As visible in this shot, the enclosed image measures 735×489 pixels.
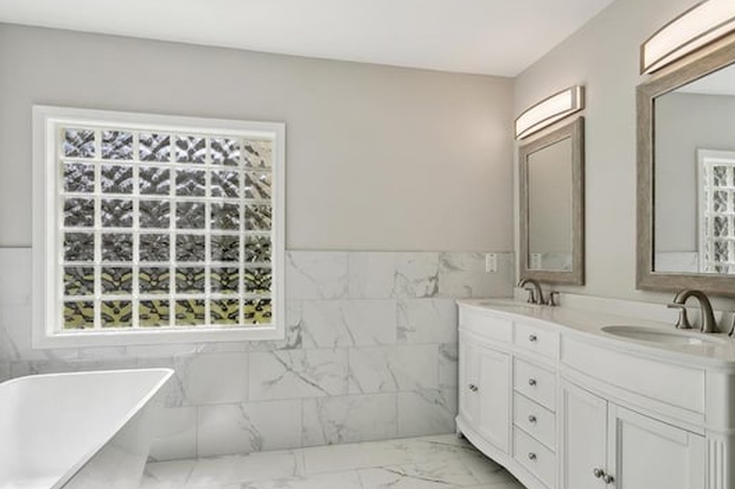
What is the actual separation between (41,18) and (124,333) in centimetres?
189

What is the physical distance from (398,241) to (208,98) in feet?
5.13

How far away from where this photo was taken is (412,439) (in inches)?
119

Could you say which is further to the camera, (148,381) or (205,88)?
(205,88)

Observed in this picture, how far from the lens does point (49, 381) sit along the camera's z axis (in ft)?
7.92

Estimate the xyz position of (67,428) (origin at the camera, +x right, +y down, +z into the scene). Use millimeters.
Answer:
(-1581, 975, 2399)

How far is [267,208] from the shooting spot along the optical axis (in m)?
3.10

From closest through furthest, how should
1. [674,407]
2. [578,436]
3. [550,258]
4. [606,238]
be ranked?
[674,407] < [578,436] < [606,238] < [550,258]

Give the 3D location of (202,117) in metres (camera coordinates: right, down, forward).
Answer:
(-1.05, -0.81, 2.92)

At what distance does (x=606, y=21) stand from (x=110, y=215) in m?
3.16

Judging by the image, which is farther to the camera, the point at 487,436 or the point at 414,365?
the point at 414,365

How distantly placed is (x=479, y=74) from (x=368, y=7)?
1165 mm

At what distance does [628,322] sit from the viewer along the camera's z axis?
77.3 inches

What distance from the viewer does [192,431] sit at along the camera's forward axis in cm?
283

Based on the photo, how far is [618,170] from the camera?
2251 mm

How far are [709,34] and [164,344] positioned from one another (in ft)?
10.6

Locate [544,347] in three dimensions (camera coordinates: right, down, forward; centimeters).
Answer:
(85, 49, 205)

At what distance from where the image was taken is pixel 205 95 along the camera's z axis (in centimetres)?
294

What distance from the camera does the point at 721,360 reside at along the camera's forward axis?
115cm

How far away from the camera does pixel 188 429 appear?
282cm

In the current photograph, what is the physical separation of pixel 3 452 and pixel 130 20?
2365mm

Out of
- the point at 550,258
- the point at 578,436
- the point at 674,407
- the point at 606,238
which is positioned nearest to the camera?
the point at 674,407

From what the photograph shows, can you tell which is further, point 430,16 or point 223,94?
point 223,94
